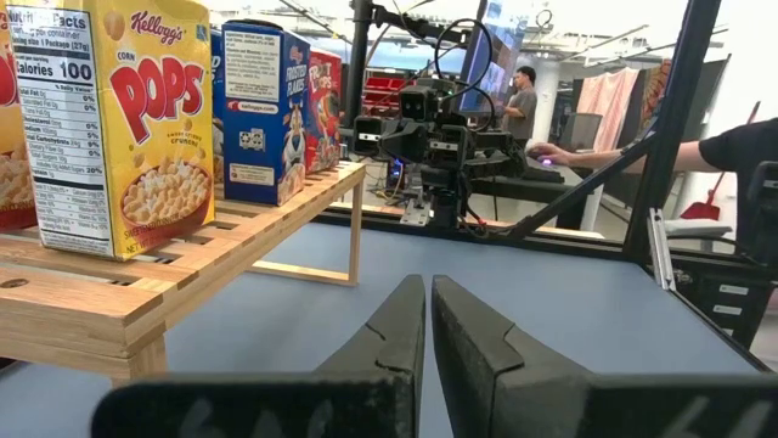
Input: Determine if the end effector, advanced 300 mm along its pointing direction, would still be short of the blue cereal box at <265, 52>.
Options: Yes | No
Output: No
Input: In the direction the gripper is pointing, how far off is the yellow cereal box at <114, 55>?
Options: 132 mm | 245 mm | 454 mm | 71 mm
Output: 71 mm
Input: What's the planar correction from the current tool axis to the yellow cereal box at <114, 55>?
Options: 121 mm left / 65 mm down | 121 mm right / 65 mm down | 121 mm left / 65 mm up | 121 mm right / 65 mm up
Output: 121 mm left / 65 mm up
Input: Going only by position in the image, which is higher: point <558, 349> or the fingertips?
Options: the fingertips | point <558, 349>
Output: the fingertips
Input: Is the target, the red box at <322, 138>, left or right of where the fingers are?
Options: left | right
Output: left
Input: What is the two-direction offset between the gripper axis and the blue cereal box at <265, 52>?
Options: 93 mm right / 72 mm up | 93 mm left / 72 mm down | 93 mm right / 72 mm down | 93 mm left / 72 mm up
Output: 93 mm left / 72 mm up
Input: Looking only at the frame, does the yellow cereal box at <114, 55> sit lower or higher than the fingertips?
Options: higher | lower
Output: higher
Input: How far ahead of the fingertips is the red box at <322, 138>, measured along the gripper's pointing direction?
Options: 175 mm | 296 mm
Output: 296 mm
